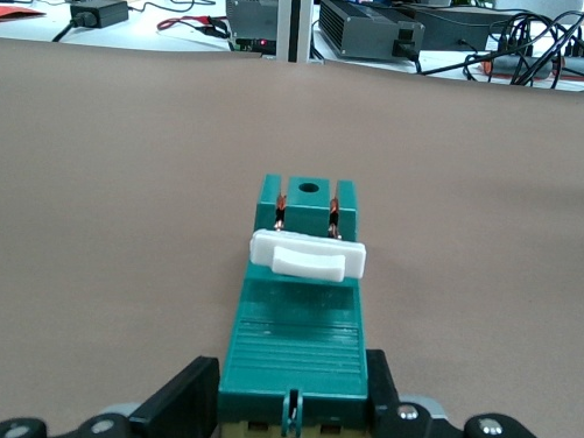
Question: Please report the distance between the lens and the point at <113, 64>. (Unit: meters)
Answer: 0.498 m

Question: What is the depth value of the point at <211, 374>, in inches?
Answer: 6.1 in

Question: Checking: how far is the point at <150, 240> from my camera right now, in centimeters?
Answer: 22.9 cm

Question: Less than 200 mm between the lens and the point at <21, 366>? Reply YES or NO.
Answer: YES

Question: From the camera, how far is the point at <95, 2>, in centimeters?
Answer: 70.7 cm

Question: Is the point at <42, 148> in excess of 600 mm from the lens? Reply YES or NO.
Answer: NO

